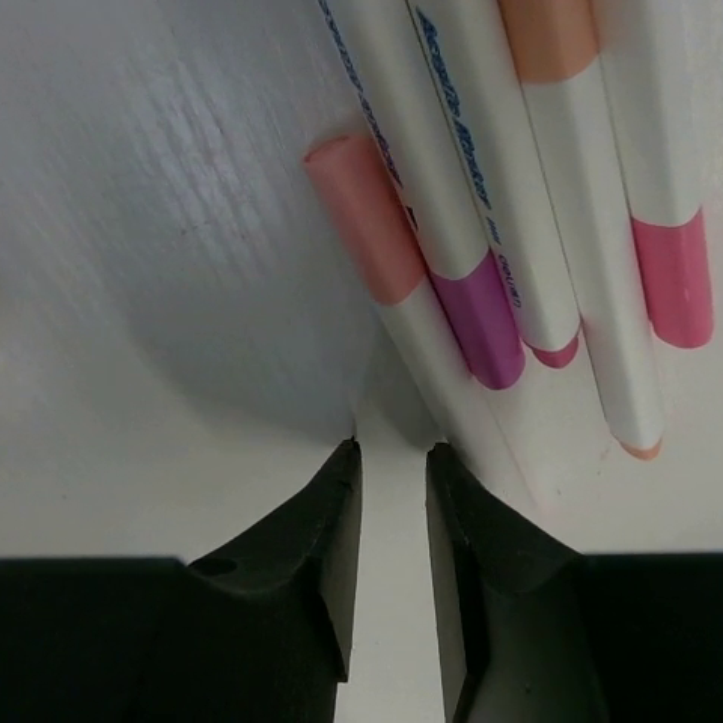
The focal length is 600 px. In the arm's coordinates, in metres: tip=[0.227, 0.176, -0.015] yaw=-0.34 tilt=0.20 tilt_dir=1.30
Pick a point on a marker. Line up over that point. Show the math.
Marker: at (552, 36)
Where the gripper would land: (393, 444)
Gap right in the picture ≈ 0.025 m
Gap up in the picture ≈ 0.094 m
Picture right, in the arm's axes = (cos(yaw), sin(yaw)) = (cos(-0.34), sin(-0.34)) = (0.943, -0.333)
Picture up, in the arm's axes = (-sin(yaw), cos(yaw)) = (0.333, 0.943)
Move = gap right * picture right + gap up * picture up = 0.025 * (0.943, -0.333) + 0.094 * (0.333, 0.943) = (0.055, 0.080) m
New position = tip + move = (0.227, 0.176) + (0.055, 0.080) = (0.282, 0.256) m
Distance to move = sqrt(0.055^2 + 0.080^2) = 0.097 m
Lined up to begin with (within 0.02 m)? 0.097 >= 0.02, so no
